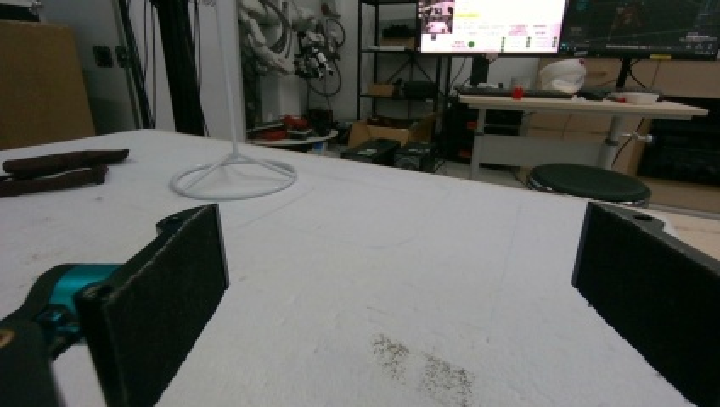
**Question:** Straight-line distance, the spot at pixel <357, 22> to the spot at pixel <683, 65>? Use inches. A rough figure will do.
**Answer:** Somewhere around 84 inches.

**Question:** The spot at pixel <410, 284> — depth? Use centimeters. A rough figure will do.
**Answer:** The camera is 24 centimeters from the spot at pixel <410, 284>.

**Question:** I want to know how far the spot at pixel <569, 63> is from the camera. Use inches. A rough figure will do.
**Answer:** I'd estimate 62 inches.

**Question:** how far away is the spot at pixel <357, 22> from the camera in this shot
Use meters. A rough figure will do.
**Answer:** Approximately 2.97 meters.

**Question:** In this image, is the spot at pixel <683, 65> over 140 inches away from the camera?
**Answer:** No

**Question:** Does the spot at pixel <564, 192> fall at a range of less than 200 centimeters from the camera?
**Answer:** Yes

